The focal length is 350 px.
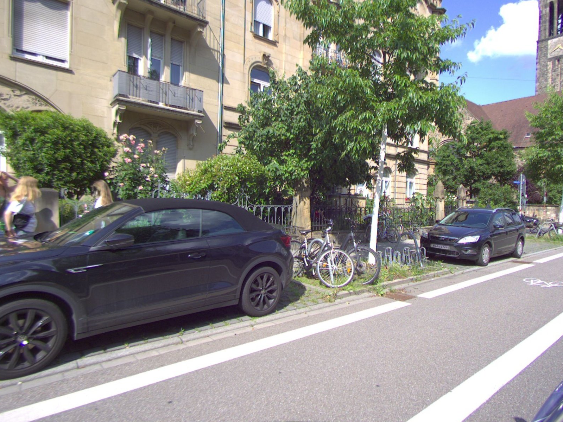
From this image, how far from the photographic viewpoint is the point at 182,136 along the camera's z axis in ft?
47.8

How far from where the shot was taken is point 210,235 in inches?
175

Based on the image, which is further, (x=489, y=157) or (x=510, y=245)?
(x=489, y=157)

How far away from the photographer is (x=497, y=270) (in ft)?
28.3

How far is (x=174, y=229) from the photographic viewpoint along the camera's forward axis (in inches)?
213

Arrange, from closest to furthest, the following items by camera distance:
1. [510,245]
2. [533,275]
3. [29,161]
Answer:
[533,275] → [29,161] → [510,245]

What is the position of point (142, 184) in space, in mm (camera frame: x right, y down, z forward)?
(-3775, -687, 9657)

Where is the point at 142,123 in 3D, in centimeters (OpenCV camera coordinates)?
(-536, -327, 1369)

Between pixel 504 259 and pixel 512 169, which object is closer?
pixel 504 259

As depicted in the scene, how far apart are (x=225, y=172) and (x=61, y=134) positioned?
393cm

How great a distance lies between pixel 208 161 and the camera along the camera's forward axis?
400 inches

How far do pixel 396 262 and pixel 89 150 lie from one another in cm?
806

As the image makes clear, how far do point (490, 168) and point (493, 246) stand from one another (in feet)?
111

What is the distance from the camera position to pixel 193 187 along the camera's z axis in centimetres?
971

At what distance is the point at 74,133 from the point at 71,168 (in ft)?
2.82

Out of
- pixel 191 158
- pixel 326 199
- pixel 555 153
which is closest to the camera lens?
pixel 191 158

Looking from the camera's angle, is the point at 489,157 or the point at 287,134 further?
the point at 489,157

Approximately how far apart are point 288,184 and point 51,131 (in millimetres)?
6391

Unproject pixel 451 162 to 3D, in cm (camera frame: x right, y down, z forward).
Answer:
(2049, -564, 4125)

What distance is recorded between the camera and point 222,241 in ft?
14.1

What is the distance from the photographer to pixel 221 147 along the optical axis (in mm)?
15789

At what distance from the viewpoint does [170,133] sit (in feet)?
47.8

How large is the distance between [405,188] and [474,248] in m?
16.0
